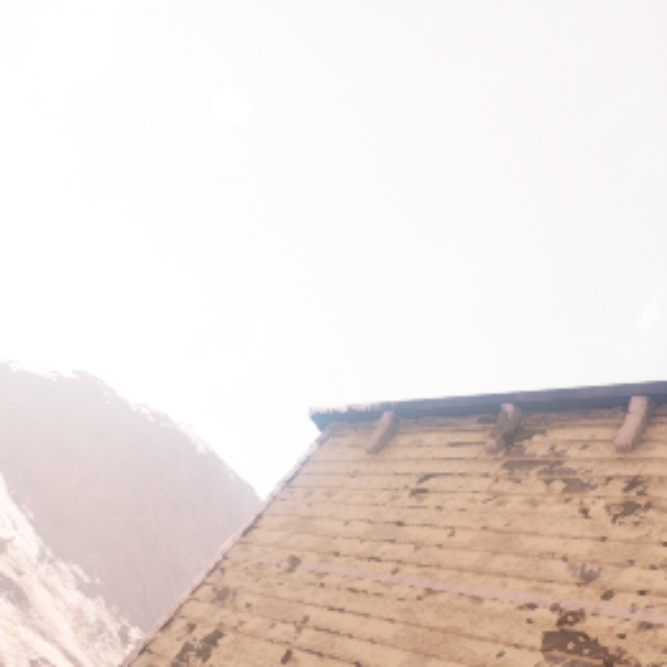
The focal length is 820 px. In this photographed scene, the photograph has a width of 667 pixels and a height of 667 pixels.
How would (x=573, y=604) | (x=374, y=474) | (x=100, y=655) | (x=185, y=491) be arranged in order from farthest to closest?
1. (x=185, y=491)
2. (x=100, y=655)
3. (x=374, y=474)
4. (x=573, y=604)

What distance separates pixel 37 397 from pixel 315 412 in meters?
41.3

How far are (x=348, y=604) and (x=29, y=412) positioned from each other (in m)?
42.0

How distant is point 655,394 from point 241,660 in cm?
426

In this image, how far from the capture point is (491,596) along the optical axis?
586cm

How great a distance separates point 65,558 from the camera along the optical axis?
3699 centimetres

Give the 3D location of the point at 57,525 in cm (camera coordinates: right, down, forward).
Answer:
(-1211, 906, 3911)

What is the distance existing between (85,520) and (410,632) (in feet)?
124

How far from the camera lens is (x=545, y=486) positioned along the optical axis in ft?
21.6

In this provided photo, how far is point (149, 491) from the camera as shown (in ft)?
158

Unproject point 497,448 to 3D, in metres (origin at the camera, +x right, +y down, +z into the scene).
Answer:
(1.55, 1.12, 7.45)

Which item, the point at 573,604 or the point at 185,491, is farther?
the point at 185,491

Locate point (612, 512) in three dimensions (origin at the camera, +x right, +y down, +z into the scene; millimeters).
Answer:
(2120, 1385, 5833)

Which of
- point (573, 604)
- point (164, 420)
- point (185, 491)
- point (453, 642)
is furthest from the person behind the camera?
point (164, 420)

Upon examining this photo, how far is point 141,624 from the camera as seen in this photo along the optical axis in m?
38.6

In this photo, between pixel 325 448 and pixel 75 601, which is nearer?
pixel 325 448

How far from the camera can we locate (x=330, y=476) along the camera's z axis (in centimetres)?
908

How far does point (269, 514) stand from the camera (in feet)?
30.1

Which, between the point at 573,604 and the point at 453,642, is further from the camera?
the point at 453,642

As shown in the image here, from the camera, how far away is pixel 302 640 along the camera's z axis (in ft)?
22.5

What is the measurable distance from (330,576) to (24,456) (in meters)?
38.3

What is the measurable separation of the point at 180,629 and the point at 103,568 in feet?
108

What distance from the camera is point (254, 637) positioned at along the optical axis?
735cm
